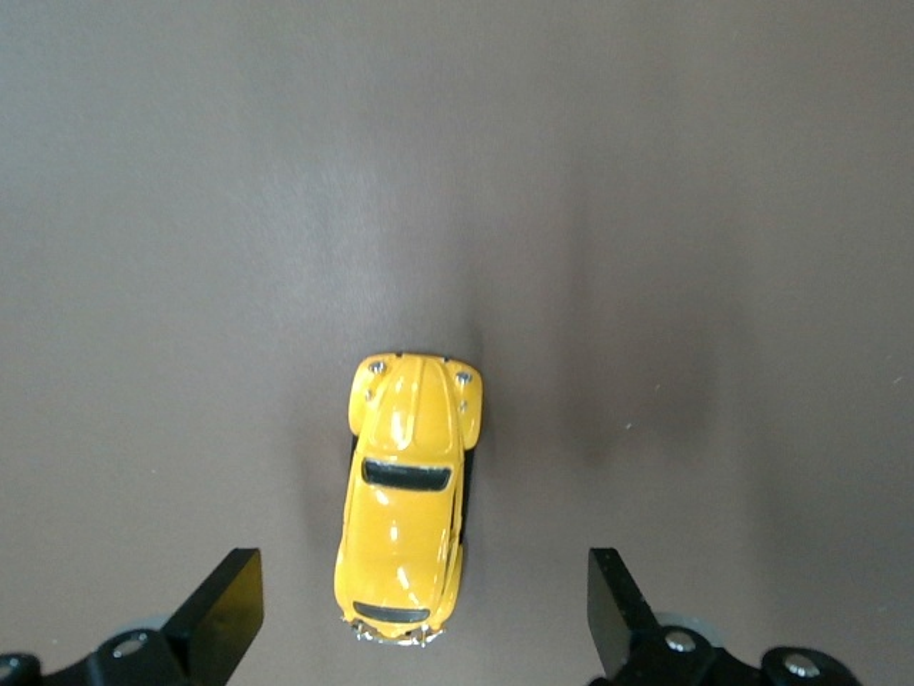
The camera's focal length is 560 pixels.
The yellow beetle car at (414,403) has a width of 0.039 metres.
